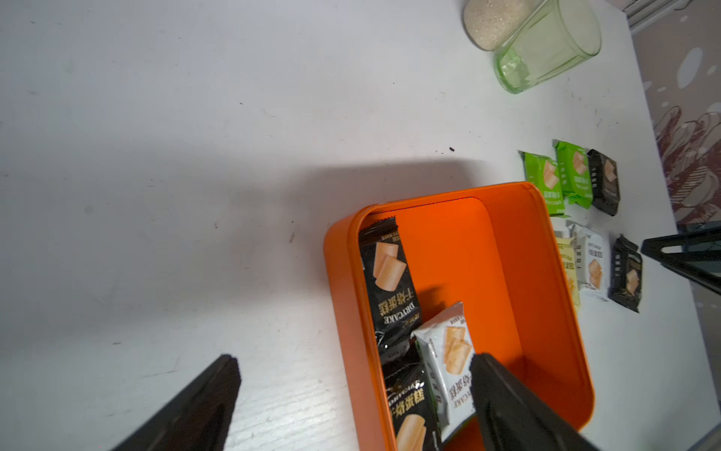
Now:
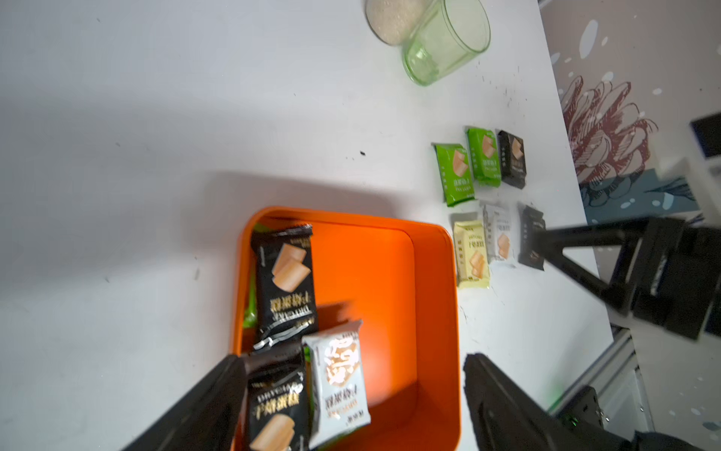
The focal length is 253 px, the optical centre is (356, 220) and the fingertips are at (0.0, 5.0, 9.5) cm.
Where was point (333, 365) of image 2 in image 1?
[449, 353]
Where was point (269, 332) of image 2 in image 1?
[383, 336]
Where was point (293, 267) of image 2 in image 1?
[390, 265]
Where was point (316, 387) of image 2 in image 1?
[436, 379]
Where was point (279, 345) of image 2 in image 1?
[392, 344]
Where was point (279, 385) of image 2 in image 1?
[405, 387]
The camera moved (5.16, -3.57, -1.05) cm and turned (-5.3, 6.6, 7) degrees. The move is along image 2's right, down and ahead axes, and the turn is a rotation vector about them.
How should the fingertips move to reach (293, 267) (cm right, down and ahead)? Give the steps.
Same point in image 1: (390, 265)
Lens distortion: small
Corrected for the turn = (390, 265) rotated by (5.3, -6.6, -7) degrees = (364, 238)
Shift in x = 364 - 293 = 71 px
Pixels from centre = 364 - 356 = 8 px
Depth = (focal length × move right - pixels from centre × move ahead) / shift = (253 × 5.16 - 8 × (-1.05)) / 71 = (1305.48 - (-8.4)) / 71 = 1313.88 / 71 = 18.5 cm
Right of the camera ≈ -4.7 cm
Down from the camera ≈ 3.2 cm
From the fingertips = (right, down, depth) - fingertips = (-4.7, 3.2, 18.5) - (0.0, 5.0, 9.5) = (-4.7, -1.8, 9.0) cm
Would closing now pinch that exact spot? no
